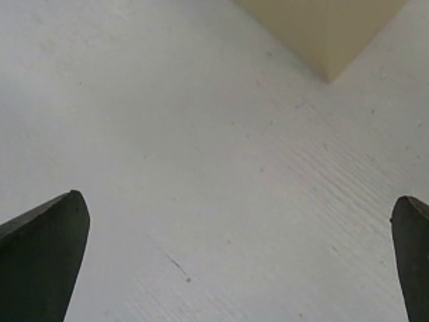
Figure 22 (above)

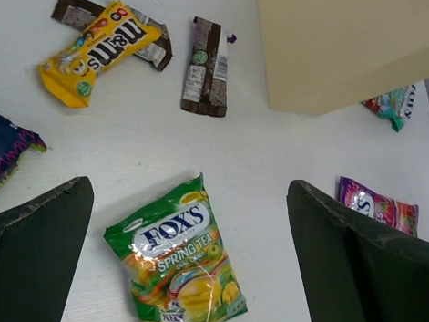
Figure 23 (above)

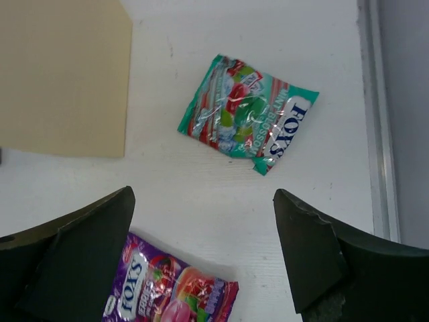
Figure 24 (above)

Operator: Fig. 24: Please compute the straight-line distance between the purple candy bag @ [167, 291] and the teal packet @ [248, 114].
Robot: 24.8 cm
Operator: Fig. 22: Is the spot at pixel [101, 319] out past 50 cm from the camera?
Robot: no
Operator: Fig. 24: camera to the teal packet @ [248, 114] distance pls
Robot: 35.0 cm
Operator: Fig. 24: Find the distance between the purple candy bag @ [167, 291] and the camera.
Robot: 32.3 cm
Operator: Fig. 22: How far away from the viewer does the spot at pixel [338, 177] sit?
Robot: 34.2 cm
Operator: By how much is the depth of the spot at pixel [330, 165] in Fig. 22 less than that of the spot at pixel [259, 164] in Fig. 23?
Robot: 14.5 cm
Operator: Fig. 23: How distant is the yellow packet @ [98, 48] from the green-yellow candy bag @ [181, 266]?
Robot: 23.8 cm
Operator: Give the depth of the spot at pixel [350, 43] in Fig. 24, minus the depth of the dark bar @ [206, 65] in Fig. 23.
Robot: -6.8 cm
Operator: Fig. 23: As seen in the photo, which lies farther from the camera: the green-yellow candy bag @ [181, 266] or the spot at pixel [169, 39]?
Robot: the spot at pixel [169, 39]
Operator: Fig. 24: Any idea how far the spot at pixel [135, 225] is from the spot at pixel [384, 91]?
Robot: 40.5 cm
